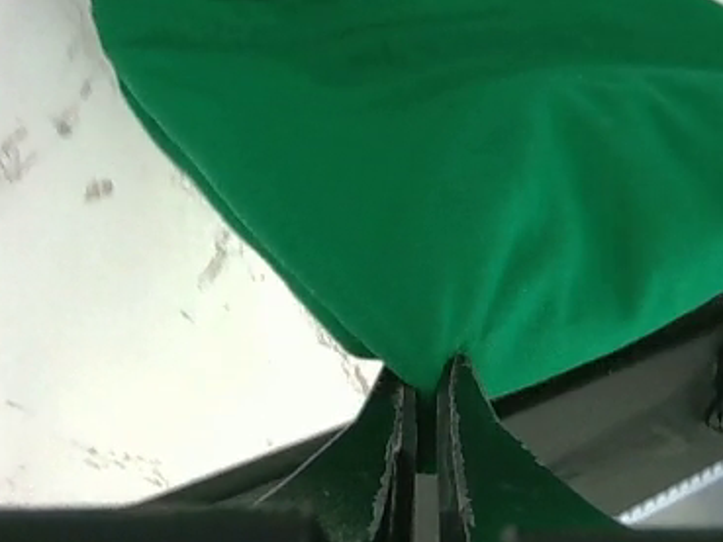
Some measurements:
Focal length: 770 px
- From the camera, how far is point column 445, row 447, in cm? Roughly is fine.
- Looking through the camera, point column 445, row 447 is about 10 centimeters away.
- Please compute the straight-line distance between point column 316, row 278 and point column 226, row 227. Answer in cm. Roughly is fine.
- Point column 316, row 278 and point column 226, row 227 are 16 centimeters apart.
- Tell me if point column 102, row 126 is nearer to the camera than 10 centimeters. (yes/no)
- no
